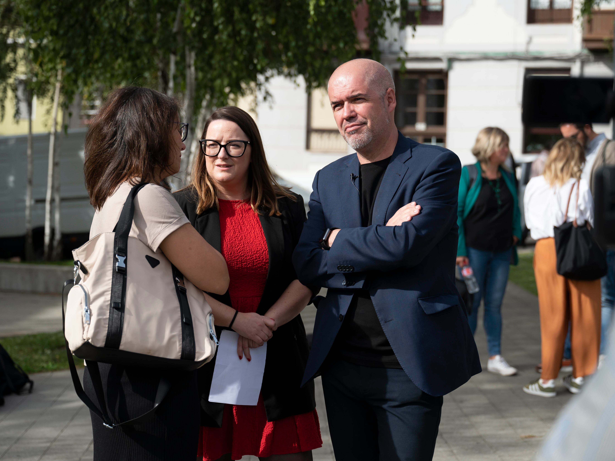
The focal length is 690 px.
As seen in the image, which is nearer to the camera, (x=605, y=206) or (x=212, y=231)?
(x=605, y=206)

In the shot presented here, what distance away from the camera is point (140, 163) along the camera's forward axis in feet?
7.30

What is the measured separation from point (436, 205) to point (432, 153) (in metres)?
0.22

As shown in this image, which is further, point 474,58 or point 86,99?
point 474,58

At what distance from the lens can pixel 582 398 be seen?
3.00 feet

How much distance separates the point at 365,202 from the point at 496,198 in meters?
3.59

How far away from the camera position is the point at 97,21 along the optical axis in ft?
28.2

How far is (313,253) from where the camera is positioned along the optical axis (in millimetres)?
2631

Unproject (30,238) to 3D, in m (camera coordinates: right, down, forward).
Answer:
(-5.05, 0.14, 12.64)

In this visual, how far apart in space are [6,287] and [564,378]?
28.1ft

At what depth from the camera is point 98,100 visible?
56.7 ft

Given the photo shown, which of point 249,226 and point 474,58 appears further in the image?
point 474,58

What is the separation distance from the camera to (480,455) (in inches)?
168

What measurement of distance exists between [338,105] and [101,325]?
121 cm

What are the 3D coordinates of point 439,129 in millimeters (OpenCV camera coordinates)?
(4043, -3077, 21190)

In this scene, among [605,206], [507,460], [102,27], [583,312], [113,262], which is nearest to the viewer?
[605,206]

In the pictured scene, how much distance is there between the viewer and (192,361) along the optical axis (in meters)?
2.10

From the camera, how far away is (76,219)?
13466mm

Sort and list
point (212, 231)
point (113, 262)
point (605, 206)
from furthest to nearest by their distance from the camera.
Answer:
point (212, 231) → point (113, 262) → point (605, 206)

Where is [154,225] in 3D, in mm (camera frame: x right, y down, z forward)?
(-470, -16, 2134)

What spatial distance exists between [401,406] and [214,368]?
75 centimetres

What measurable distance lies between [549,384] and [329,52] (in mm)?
5492

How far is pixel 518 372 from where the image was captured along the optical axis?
6204 mm
